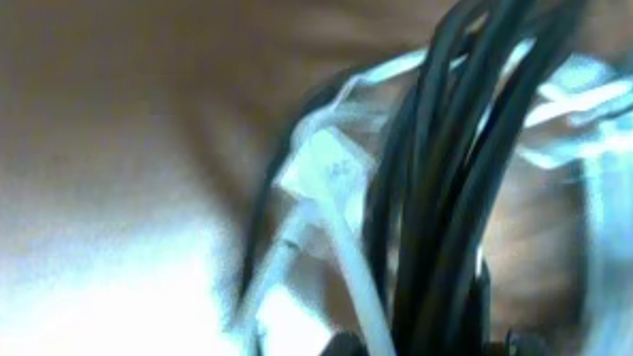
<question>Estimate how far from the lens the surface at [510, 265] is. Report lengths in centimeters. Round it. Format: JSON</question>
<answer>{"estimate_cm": 20}</answer>
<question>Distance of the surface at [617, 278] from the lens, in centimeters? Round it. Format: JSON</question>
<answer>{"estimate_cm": 20}</answer>
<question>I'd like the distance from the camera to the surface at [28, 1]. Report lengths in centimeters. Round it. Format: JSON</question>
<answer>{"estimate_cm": 17}</answer>
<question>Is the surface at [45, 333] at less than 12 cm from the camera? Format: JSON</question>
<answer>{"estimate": false}</answer>
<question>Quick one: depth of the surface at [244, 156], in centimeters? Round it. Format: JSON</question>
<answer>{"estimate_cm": 18}</answer>
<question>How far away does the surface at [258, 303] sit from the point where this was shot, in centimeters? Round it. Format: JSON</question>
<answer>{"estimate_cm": 19}</answer>
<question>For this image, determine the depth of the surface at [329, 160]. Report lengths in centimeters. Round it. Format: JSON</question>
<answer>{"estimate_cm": 18}</answer>
